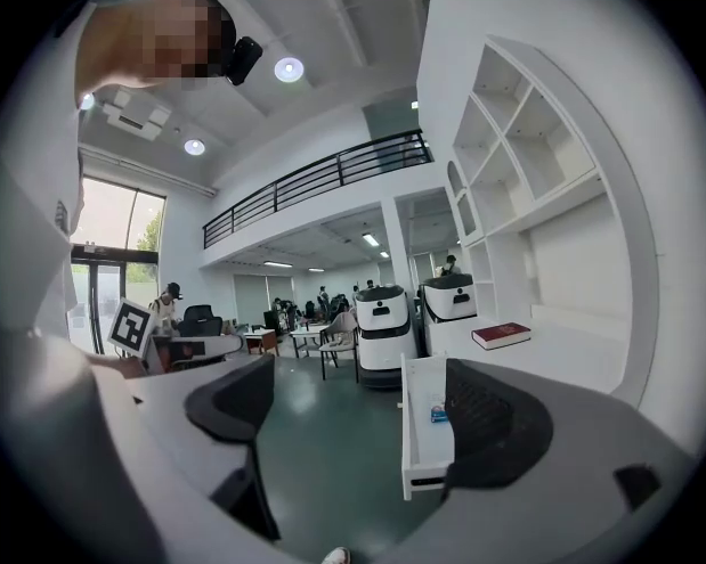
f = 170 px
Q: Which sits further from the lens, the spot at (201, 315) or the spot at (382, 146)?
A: The spot at (382, 146)
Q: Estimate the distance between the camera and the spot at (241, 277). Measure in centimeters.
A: 547 centimetres
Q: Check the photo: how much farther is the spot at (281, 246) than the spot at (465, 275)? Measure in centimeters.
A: 296 centimetres
